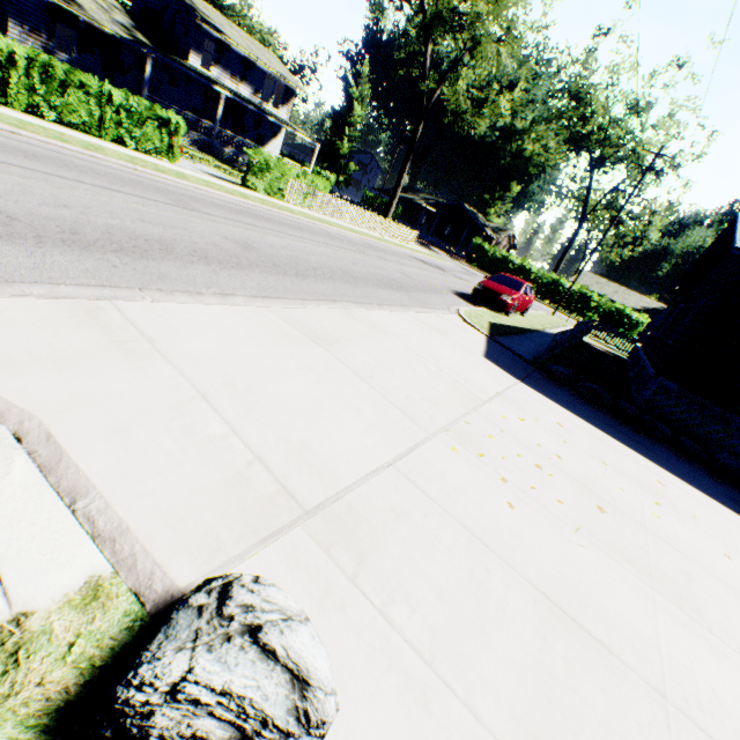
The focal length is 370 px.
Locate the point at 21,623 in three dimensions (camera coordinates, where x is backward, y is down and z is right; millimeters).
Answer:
(-1505, 1032, -1418)

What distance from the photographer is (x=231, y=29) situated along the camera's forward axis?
3102 cm

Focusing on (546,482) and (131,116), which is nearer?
(546,482)

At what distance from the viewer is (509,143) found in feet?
220

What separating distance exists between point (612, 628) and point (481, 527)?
1174mm

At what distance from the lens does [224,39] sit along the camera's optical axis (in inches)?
1139

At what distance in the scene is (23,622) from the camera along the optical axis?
1.51 m

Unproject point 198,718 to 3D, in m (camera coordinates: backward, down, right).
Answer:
(-1.37, 1.29, -0.64)

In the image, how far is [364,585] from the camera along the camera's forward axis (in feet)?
7.78

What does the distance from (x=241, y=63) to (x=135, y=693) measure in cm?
4076

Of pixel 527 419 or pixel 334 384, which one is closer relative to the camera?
pixel 334 384

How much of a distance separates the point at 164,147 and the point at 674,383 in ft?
63.7

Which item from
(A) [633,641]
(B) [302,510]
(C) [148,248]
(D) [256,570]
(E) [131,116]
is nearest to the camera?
(D) [256,570]

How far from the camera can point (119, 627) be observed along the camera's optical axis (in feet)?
5.34

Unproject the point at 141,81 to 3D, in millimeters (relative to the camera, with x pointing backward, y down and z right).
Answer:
(-26594, -20735, -16413)

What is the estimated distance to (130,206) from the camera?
7621mm

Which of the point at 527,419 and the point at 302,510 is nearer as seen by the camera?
the point at 302,510

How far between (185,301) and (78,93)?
12.8 meters

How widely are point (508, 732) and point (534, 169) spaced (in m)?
78.8

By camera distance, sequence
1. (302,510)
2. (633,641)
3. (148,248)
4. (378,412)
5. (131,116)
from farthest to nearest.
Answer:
(131,116), (148,248), (378,412), (633,641), (302,510)

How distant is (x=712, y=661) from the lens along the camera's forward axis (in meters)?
3.06

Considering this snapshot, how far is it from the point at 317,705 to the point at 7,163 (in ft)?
32.1

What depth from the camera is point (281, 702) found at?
1.47 metres
